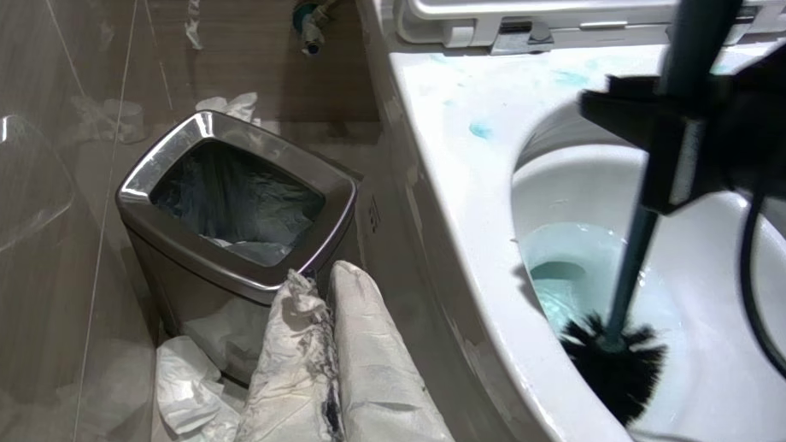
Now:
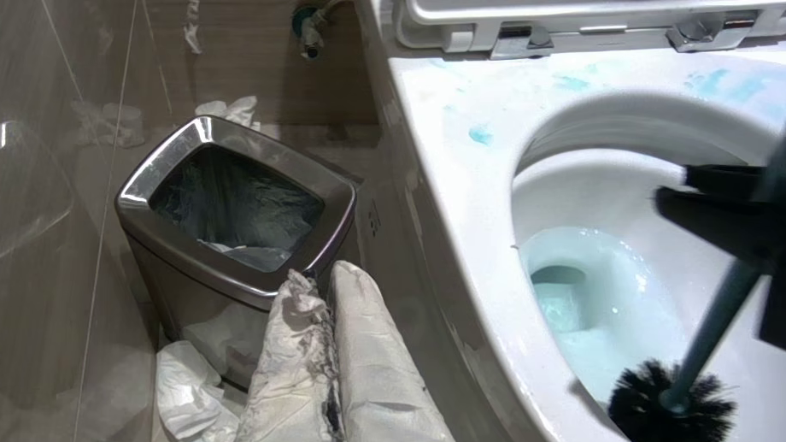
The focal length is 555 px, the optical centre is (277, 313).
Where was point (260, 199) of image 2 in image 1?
[260, 194]
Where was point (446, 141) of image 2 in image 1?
[447, 136]
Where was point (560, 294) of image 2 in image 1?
[559, 290]
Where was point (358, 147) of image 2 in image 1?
[358, 144]
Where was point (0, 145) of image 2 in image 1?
[2, 139]
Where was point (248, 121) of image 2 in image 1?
[248, 118]
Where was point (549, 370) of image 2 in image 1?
[549, 363]
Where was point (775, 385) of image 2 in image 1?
[770, 377]
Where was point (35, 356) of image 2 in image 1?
[36, 349]
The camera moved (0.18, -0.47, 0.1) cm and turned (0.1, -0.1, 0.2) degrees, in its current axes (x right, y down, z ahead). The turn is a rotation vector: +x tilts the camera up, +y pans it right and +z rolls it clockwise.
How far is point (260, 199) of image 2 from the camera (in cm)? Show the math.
In image 1: (260, 194)
Lens distortion: small
Corrected for the turn = (260, 194) rotated by (-0.1, 0.1, -0.2) degrees = (261, 195)
Shift in y = 195 - 199 = -4 px, too small to triangulate
Depth: about 69.5 cm
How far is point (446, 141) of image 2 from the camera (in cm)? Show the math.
In image 1: (447, 136)
Lens distortion: small
Corrected for the turn = (447, 136) rotated by (-0.1, 0.1, -0.2) degrees = (447, 136)
Shift in y = 136 - 141 = -5 px, too small to triangulate
Depth: about 47.5 cm
